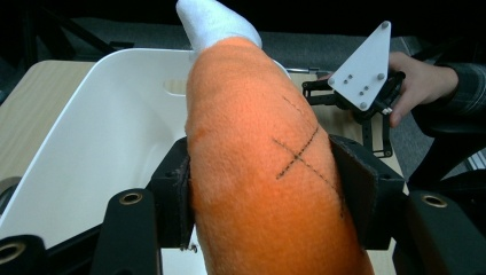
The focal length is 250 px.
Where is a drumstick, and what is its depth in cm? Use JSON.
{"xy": [258, 160], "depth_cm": 7.1}
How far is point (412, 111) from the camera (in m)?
0.418
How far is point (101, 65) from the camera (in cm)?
23.1
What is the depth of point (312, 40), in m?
1.584
